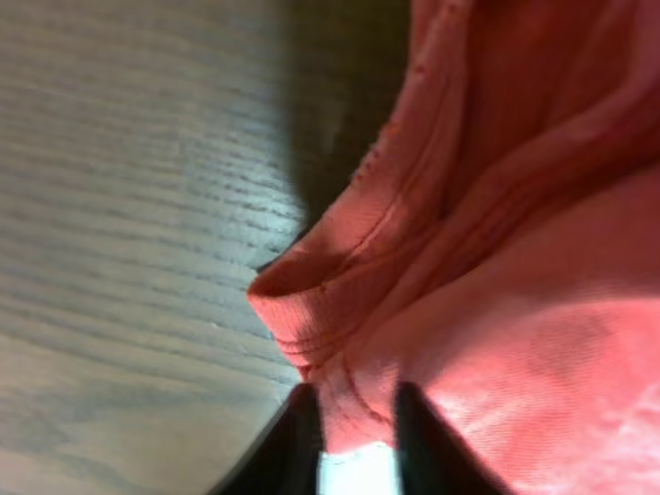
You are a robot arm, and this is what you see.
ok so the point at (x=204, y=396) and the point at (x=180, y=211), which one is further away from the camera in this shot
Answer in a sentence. Of the pair the point at (x=204, y=396) and the point at (x=180, y=211), the one farther out is the point at (x=204, y=396).
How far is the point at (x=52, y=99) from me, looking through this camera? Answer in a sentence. Measured from the camera, the point at (x=52, y=99) is 10.9 centimetres away.
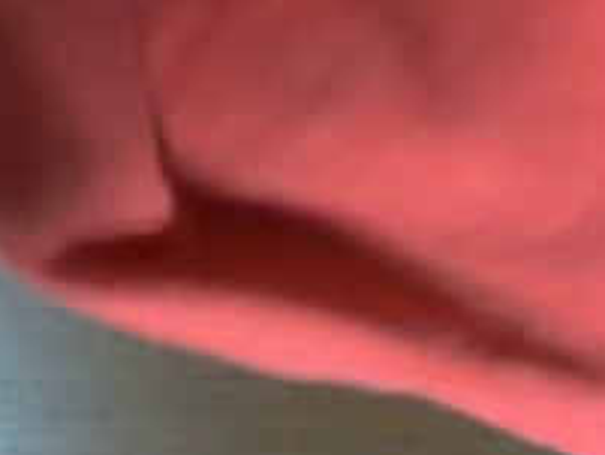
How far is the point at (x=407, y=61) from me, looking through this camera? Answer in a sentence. Measured from the camera, the point at (x=407, y=61) is 15.9 centimetres away.
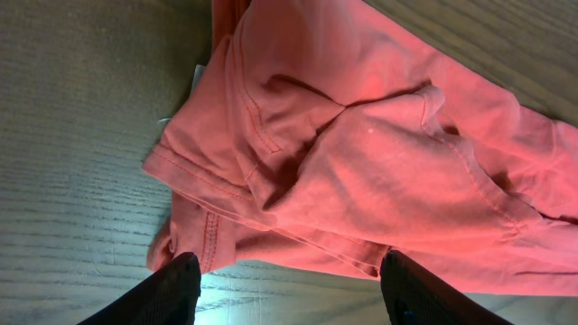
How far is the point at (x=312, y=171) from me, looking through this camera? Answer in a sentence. Measured from the camera, the point at (x=312, y=171) is 17.6 centimetres away.
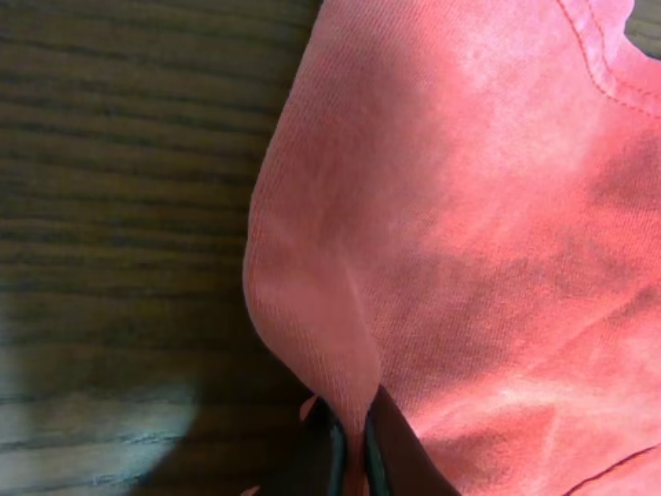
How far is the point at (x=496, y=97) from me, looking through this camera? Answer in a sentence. Measured from the camera, the point at (x=496, y=97) is 11.7 centimetres away.
